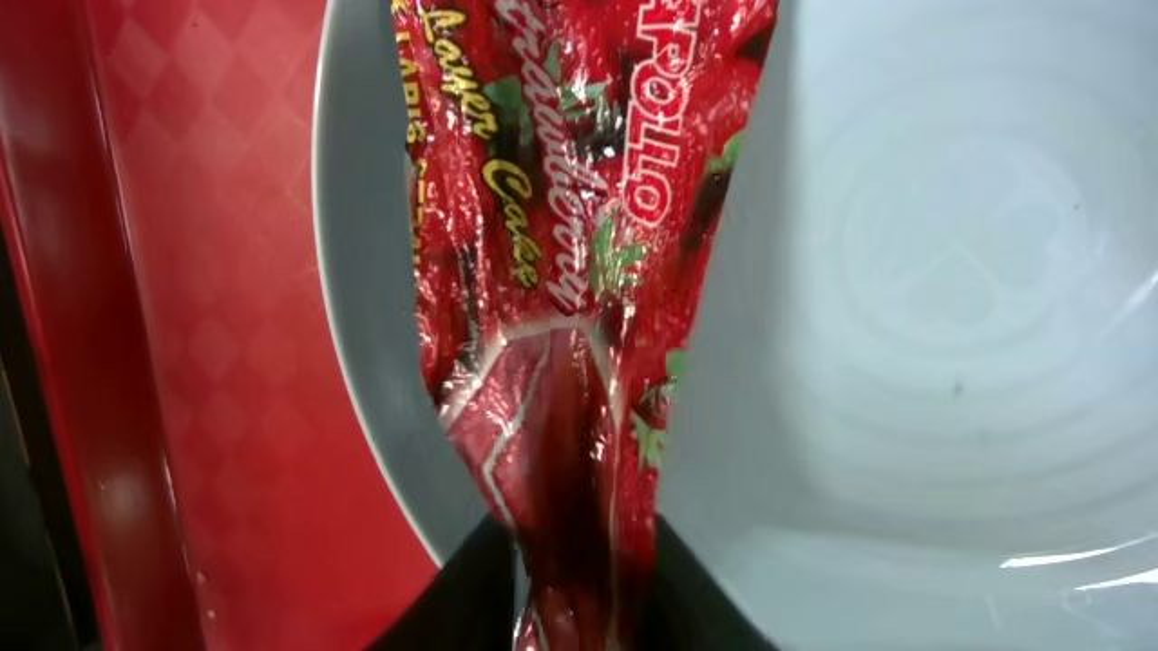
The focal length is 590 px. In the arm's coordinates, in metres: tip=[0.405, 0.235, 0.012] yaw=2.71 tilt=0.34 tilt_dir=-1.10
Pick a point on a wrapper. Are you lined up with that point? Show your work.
Wrapper: at (563, 272)
Going straight down, the gripper lands at: (572, 540)
Gap right in the image ≈ 0.001 m
Gap up in the image ≈ 0.044 m
Image right, in the arm's axes = (cos(yaw), sin(yaw)) = (cos(2.71), sin(2.71)) = (-0.908, 0.418)
Image up, in the arm's axes = (-sin(yaw), cos(yaw)) = (-0.418, -0.908)
Move = gap right × image right + gap up × image up = 0.001 × (-0.908, 0.418) + 0.044 × (-0.418, -0.908) = (-0.019, -0.040) m
Target = tip + move = (0.405, 0.235) + (-0.019, -0.040) = (0.386, 0.195) m
Distance to move = √((-0.019)² + (-0.040)²) = 0.044 m
Lined up (within 0.02 m)? 0.044 ≥ 0.02, so no
